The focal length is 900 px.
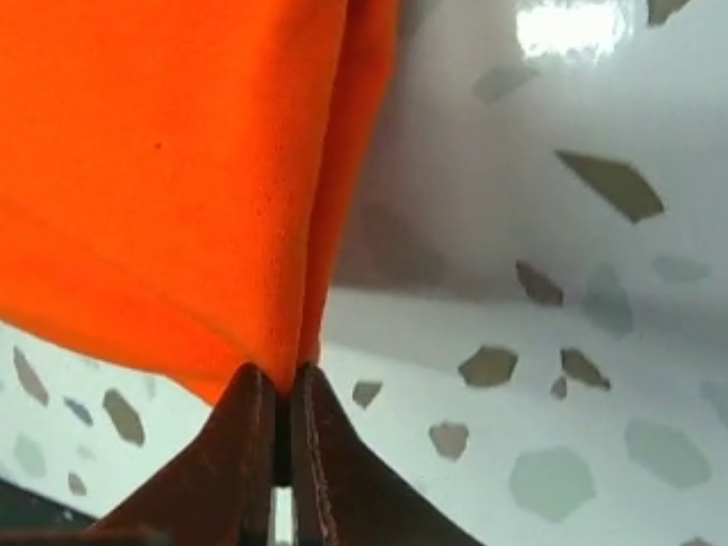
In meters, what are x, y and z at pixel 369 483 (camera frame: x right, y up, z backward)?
(0.000, -0.022, -0.093)

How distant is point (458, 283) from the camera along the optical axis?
17.0cm

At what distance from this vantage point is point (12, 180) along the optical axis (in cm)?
20.0

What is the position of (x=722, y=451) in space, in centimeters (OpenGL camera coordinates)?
(6.1, -3.1, -15.8)

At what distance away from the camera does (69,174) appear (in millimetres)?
189

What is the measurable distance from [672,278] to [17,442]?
0.763ft

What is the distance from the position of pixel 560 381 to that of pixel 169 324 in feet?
0.260

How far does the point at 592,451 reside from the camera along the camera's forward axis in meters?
0.173

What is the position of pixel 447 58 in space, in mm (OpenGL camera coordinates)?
(13, 36, -150)

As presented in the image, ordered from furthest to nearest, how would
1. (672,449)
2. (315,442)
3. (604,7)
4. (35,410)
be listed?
(35,410) > (672,449) > (604,7) > (315,442)

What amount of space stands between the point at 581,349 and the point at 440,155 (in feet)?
0.140

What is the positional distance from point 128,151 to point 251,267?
0.126 ft

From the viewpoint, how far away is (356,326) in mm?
189

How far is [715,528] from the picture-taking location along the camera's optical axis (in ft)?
0.547

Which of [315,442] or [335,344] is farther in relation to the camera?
[335,344]

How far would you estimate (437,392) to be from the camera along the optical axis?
18.6cm

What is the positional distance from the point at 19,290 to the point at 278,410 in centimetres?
11.7

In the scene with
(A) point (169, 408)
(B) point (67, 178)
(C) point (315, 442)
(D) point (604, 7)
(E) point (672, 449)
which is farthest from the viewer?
(A) point (169, 408)

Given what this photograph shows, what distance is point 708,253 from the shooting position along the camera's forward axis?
0.143 metres

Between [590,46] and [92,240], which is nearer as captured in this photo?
[590,46]

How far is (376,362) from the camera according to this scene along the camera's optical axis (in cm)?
19.2

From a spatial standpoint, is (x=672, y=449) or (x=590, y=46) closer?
(x=590, y=46)

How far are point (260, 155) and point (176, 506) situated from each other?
84 millimetres
